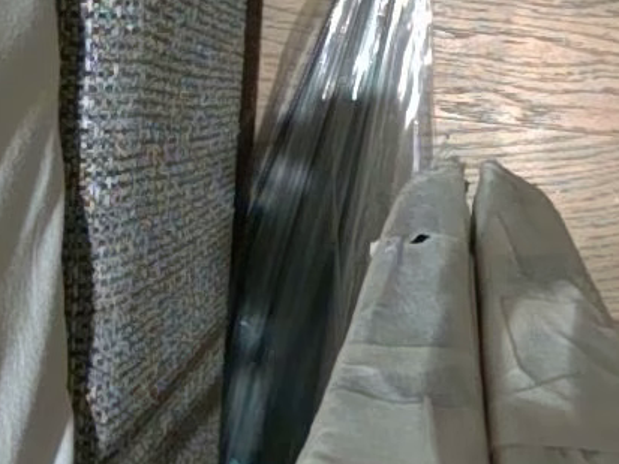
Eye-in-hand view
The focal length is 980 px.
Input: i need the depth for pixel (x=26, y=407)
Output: 9.0 inches
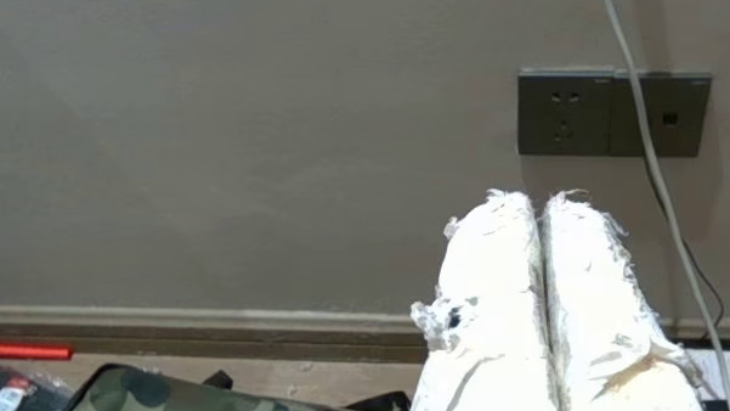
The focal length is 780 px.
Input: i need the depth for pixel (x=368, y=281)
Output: 36.2 inches
